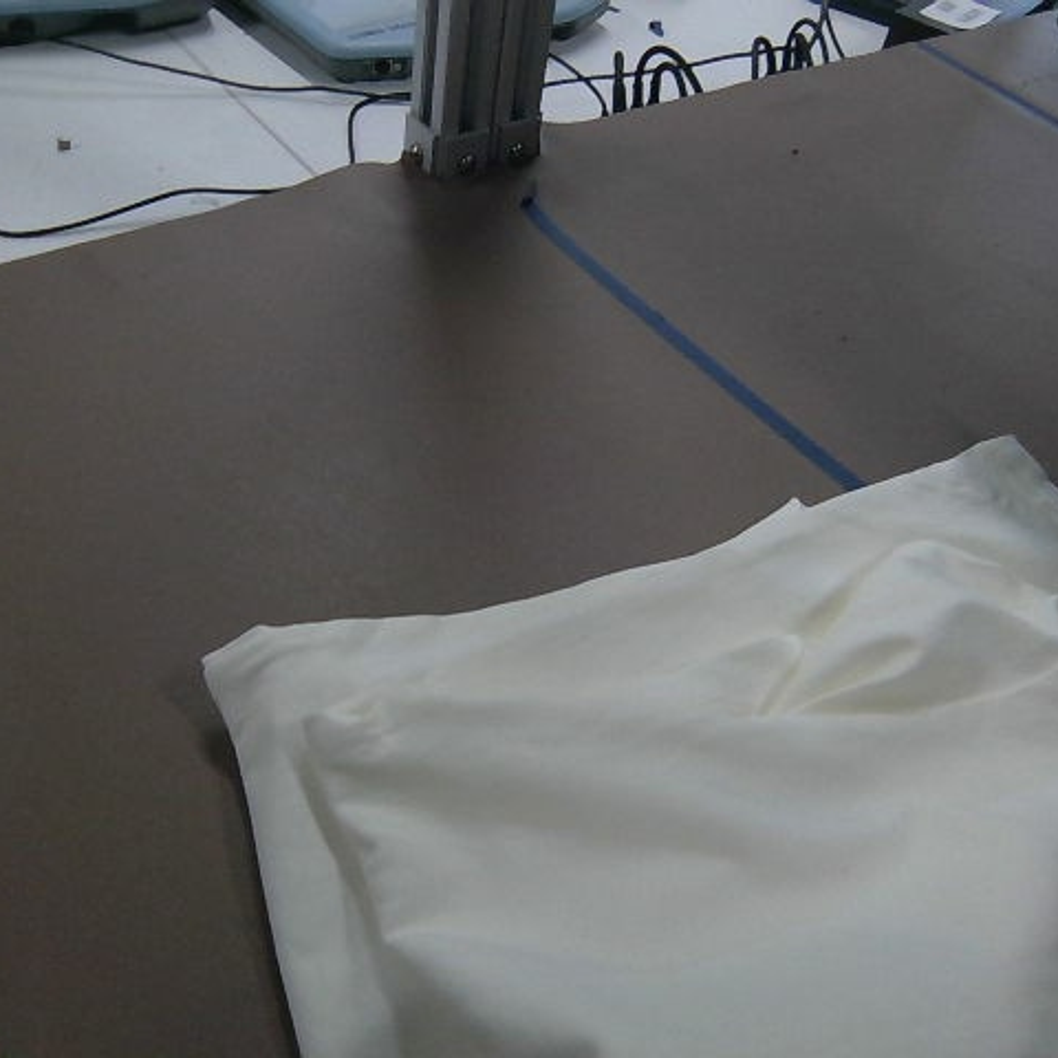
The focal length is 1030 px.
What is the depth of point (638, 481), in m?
0.40
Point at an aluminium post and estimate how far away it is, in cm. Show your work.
Pixel: (477, 91)
Endpoints: (412, 83), (542, 95)
Apparent size = √((542 − 412)² + (95 − 83)²) = 131 px
Real size ≈ 6.6 cm
Distance = focal length × real size / apparent size = 1030 × 6.6 / 131 = 51.9 cm
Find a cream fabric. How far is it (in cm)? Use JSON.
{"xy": [761, 838], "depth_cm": 29.4}
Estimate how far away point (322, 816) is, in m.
0.28
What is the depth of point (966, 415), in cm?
45.4
